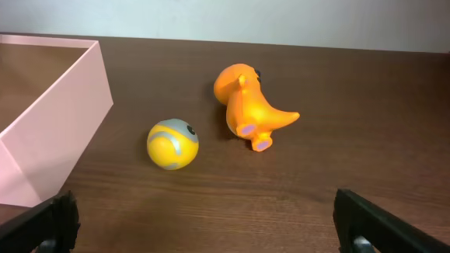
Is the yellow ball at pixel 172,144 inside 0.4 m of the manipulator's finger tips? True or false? True.
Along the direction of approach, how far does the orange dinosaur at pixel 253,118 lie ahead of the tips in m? Around 0.204 m.
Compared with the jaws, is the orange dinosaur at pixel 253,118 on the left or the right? Right.
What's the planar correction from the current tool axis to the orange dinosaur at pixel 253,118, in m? Right 0.065 m / down 0.063 m.
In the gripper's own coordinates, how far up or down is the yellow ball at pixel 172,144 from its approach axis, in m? Down 0.076 m.
